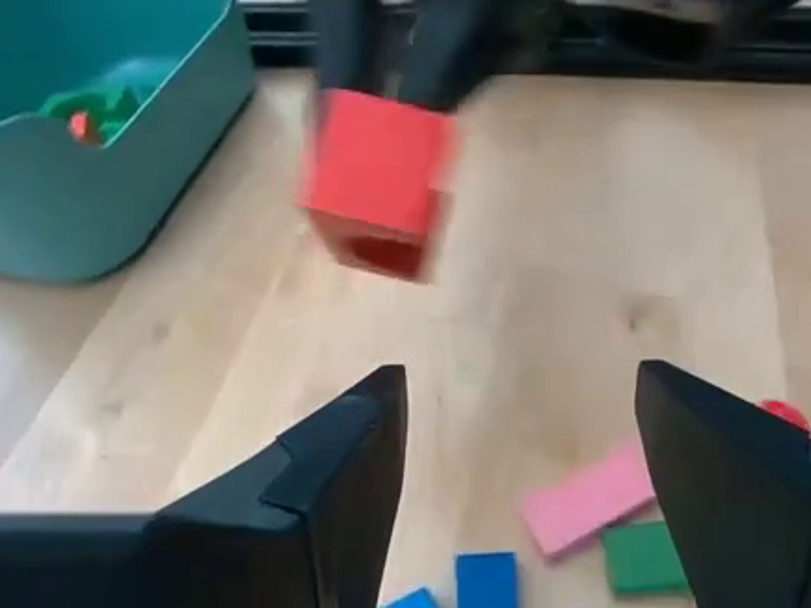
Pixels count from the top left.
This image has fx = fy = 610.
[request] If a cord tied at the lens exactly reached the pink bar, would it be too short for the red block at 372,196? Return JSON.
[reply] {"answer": "no"}
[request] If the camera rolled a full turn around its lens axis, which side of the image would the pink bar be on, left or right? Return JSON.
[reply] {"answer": "right"}
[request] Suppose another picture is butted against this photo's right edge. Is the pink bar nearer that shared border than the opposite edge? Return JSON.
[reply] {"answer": "yes"}
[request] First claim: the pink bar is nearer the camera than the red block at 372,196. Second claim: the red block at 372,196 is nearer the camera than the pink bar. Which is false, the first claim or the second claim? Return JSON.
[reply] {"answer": "the first claim"}
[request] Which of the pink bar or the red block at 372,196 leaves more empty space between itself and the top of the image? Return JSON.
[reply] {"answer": "the pink bar"}
